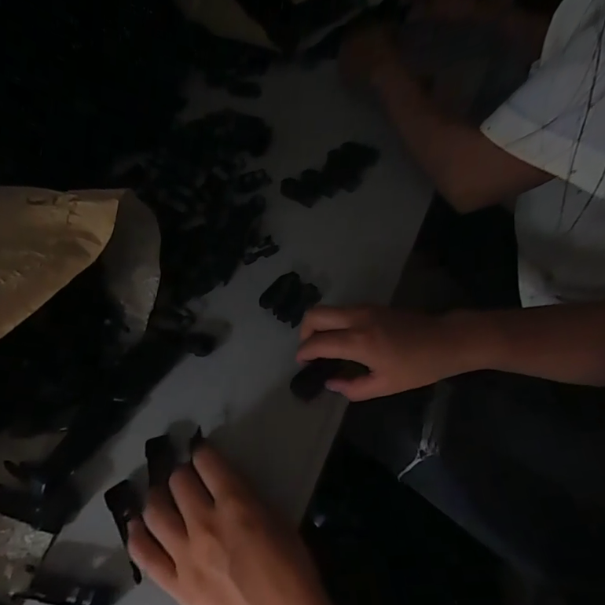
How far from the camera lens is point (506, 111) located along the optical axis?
0.407 meters

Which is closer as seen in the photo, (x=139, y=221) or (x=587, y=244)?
(x=139, y=221)

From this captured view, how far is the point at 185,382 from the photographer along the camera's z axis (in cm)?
39.2

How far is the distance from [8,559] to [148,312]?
21.3 cm

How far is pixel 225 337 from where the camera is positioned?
0.416 m

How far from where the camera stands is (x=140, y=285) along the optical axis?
419mm

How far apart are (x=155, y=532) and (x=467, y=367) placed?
25.2 centimetres

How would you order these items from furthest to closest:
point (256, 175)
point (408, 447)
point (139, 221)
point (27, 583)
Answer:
point (256, 175) → point (408, 447) → point (139, 221) → point (27, 583)

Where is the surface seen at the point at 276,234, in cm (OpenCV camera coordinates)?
(-2.9, -7.5, 48.6)

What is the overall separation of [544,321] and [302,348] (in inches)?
7.94

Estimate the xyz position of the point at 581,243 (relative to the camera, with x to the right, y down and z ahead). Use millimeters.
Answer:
(316, -67, 509)

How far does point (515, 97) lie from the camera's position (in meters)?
0.403

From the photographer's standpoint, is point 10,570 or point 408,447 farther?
point 408,447

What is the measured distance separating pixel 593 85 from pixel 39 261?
427 mm

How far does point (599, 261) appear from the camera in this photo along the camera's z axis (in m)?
0.507

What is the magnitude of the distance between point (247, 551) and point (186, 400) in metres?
0.149

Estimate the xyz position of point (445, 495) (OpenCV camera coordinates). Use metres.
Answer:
(0.147, 0.198, 0.466)

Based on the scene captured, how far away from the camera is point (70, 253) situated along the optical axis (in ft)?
0.983

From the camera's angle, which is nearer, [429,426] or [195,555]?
[195,555]

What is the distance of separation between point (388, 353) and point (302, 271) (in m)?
0.150

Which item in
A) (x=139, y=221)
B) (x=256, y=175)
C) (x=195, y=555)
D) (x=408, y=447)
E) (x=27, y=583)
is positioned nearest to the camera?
(x=195, y=555)

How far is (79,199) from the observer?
1.005ft

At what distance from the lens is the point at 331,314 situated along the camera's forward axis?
0.358 metres
